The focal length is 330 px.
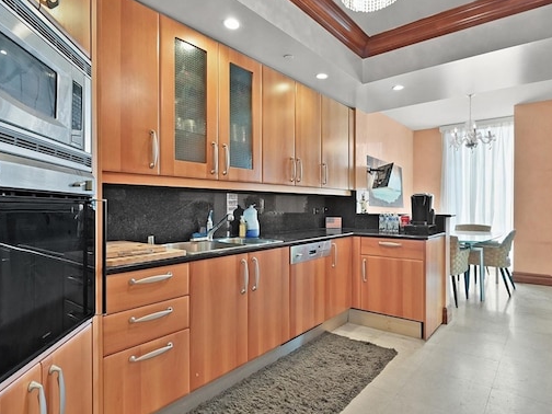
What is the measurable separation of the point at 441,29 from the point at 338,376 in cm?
275

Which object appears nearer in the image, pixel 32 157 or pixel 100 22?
pixel 32 157

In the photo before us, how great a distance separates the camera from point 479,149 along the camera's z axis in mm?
6135

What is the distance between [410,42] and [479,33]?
51cm

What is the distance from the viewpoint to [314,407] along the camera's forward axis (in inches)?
74.7

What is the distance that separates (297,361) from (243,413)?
27.5 inches

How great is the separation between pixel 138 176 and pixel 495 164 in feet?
20.7

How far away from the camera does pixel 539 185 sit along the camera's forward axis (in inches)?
193

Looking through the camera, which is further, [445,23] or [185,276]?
[445,23]

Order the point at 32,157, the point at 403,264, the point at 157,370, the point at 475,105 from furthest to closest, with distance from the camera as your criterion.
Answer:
1. the point at 475,105
2. the point at 403,264
3. the point at 157,370
4. the point at 32,157

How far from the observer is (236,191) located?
290 centimetres

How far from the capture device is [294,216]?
3.56 metres

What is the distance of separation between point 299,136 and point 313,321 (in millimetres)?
1631

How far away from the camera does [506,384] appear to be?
2136 mm

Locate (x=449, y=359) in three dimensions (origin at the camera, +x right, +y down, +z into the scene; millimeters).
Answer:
(1334, 1173, 2504)

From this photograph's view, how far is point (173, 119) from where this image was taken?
6.58 ft

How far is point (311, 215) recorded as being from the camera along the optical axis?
3792mm

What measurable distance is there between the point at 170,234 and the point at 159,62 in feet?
3.72

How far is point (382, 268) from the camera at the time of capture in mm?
3096

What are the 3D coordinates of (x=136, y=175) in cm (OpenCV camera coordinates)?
(-77, -17, 185)

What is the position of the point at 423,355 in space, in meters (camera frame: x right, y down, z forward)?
(1.17, 1.18, 2.59)

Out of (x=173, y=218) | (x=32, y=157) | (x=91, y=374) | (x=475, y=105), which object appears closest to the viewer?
(x=32, y=157)

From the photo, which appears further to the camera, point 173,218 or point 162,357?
point 173,218
